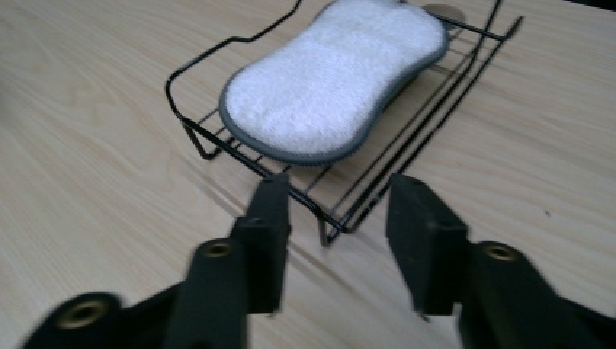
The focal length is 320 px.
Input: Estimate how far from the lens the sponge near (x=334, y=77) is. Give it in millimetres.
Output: 180 millimetres.
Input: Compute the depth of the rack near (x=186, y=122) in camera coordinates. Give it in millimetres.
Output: 193 millimetres.
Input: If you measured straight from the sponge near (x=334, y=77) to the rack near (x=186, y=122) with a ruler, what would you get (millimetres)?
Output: 93 millimetres.
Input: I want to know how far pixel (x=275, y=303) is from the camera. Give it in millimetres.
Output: 76 millimetres.
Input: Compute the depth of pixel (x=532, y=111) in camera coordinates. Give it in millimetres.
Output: 226 millimetres.
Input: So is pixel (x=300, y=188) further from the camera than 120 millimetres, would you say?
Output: Yep.
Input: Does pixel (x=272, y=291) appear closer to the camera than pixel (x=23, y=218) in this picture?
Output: Yep.
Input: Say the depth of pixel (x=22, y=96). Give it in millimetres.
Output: 283 millimetres.
